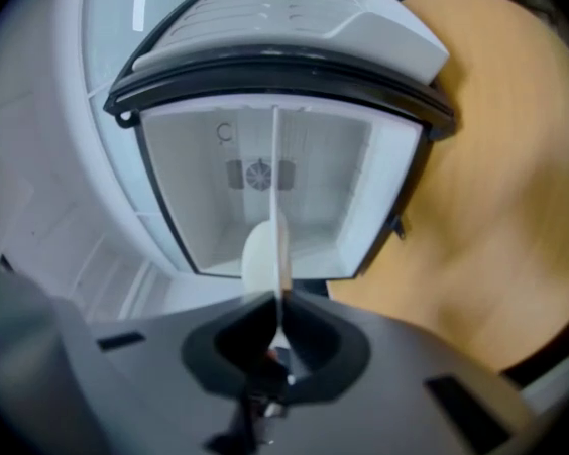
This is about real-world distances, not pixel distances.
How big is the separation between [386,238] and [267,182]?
1.082 feet

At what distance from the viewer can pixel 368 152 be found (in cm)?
28.1

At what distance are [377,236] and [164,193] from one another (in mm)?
407

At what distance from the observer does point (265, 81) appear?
110 millimetres

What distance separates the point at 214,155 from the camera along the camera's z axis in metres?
0.36

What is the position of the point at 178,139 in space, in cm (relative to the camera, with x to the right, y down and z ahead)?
(-19.2, -15.7, 21.3)

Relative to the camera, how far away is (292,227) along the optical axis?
0.50m

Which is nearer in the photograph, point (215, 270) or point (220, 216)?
point (215, 270)

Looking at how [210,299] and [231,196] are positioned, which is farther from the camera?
[210,299]

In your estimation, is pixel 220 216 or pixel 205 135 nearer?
pixel 205 135

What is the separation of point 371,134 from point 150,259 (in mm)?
2502

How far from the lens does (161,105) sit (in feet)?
0.41

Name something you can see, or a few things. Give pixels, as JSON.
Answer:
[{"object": "food", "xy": [261, 252]}, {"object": "plate", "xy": [276, 206]}]

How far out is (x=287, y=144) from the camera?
34.5 cm

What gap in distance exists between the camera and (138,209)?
1.06 metres

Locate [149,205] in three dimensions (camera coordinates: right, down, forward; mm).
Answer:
(-1164, -179, 1038)

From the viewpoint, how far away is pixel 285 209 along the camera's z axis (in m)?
0.47

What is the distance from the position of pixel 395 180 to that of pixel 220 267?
1.394 feet
